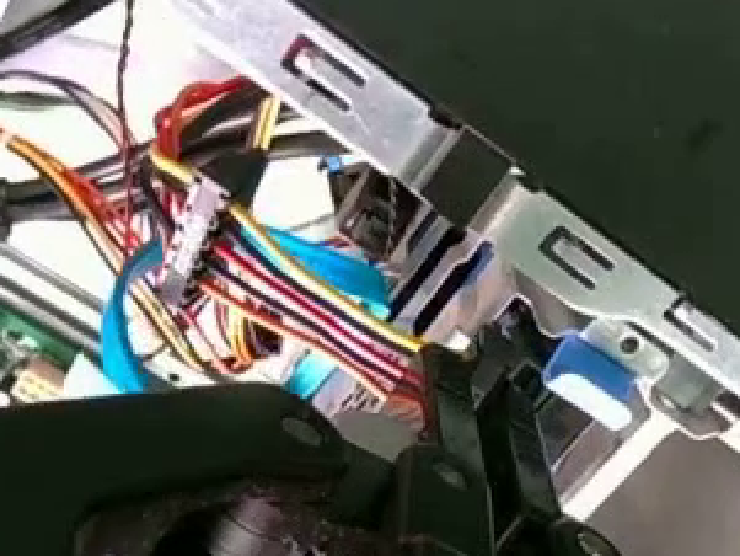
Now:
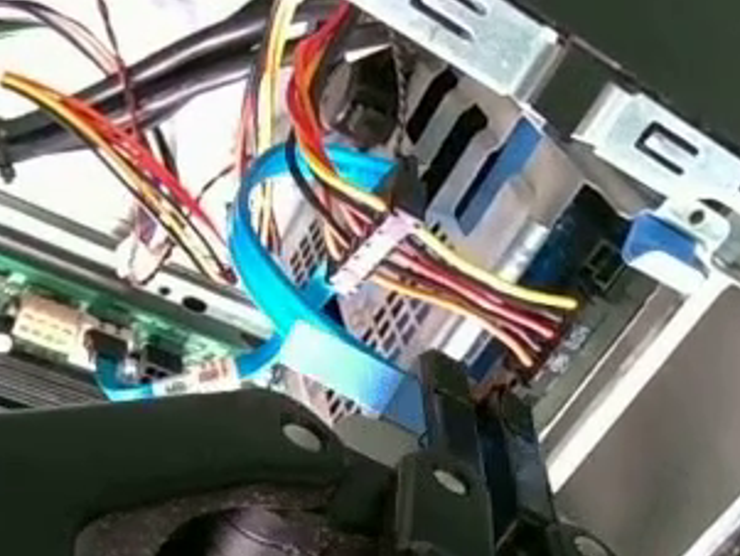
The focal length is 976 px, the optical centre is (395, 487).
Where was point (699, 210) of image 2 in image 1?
[631, 337]
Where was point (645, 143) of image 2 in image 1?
[551, 249]
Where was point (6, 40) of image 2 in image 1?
[39, 114]
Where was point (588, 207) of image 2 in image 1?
[521, 323]
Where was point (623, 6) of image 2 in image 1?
[512, 92]
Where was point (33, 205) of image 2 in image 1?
[56, 275]
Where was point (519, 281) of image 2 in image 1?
hidden
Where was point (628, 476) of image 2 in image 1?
out of view
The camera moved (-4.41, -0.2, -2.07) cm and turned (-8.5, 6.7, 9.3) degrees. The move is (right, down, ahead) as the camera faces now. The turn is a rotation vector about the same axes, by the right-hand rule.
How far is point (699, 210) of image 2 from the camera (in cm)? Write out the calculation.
In image 1: (631, 337)
Lens distortion: small
With the camera's turn undone = (631, 337) rotated by (8.5, -6.7, -9.3) degrees = (480, 161)
Disparity in x = 480 − 699 = -219 px
Pixels from centre = 480 − 395 = 85 px
Depth = (focal length × move right − pixels from centre × move ahead) / disparity = (976 × (-4.41) − 85 × (-2.07)) / (-219) = (-4304.16 − (-175.95)) / (-219) = -4128.21 / (-219) = 18.9 cm
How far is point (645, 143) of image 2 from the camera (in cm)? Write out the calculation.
In image 1: (551, 249)
Lens distortion: small
With the camera's turn undone = (551, 249) rotated by (8.5, -6.7, -9.3) degrees = (387, 78)
Disparity in x = 387 − 645 = -258 px
Pixels from centre = 387 − 395 = -8 px
Depth = (focal length × move right − pixels from centre × move ahead) / disparity = (976 × (-4.41) − (-8) × (-2.07)) / (-258) = (-4304.16 − 16.56) / (-258) = -4320.72 / (-258) = 16.7 cm
